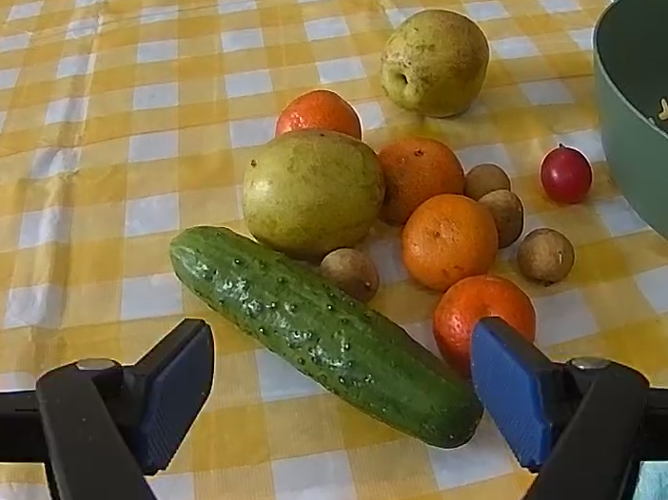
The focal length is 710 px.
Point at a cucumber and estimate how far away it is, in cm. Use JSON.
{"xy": [361, 355], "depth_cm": 26.5}
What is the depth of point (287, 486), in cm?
25.7
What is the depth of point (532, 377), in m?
0.10
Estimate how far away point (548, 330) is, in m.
0.31
